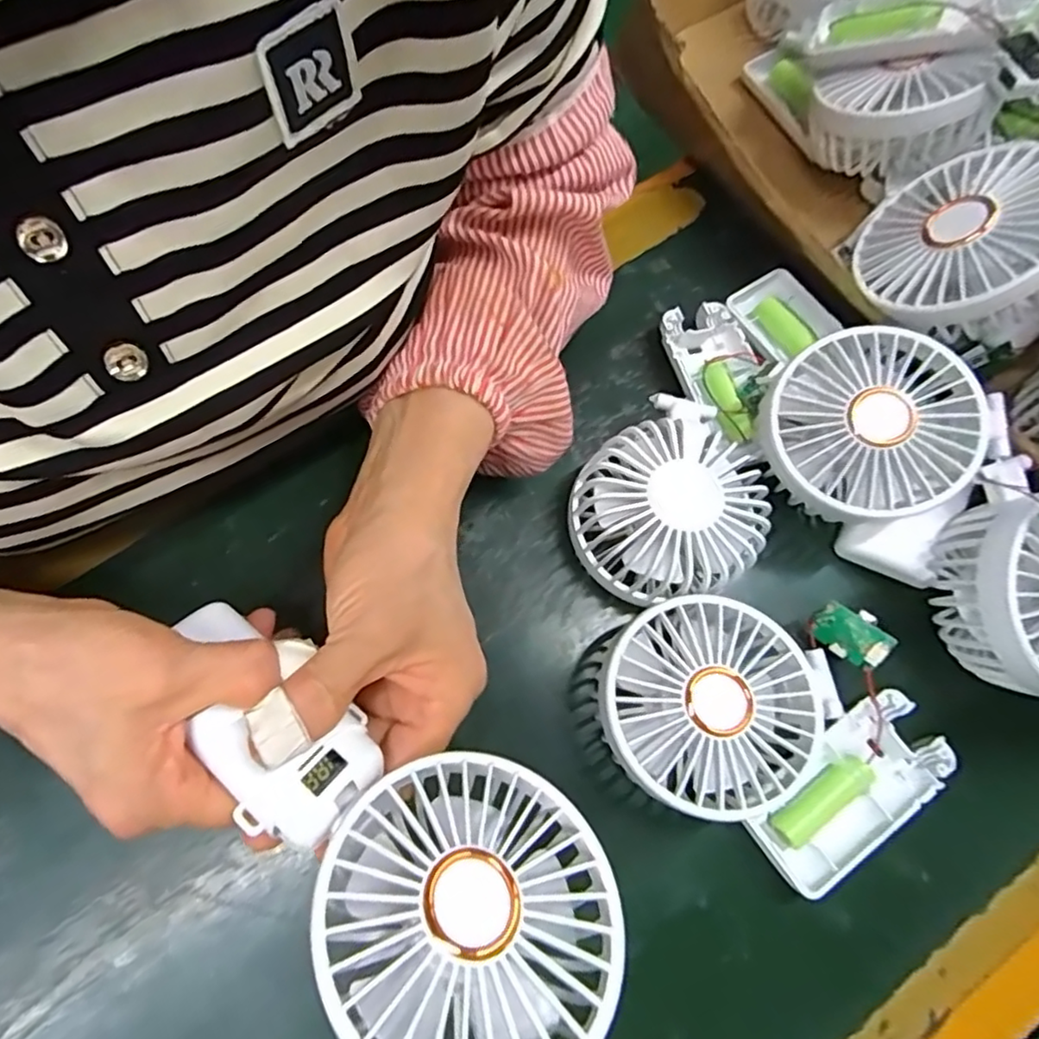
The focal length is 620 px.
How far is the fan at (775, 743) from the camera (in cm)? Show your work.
Endpoints: (614, 633), (906, 824)
True size: about 15.0 cm
Apparent size = sqrt((906 - 614)^2 + (824 - 633)^2) = 349 px
Distance from the camera = focal length * true size / apparent size = 620 * 15.0 / 349 = 26.6 cm
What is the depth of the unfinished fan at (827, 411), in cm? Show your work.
Endpoints: (662, 320), (983, 464)
True size: about 17.5 cm
Apparent size = sqrt((983 - 662)^2 + (464 - 320)^2) = 352 px
Distance from the camera = focal length * true size / apparent size = 620 * 17.5 / 352 = 30.8 cm
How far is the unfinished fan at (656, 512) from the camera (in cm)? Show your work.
Endpoints: (656, 393), (656, 603)
True size: about 10.0 cm
Apparent size = 603 - 393 = 210 px
Distance from the camera = focal length * true size / apparent size = 620 * 10.0 / 210 = 29.5 cm
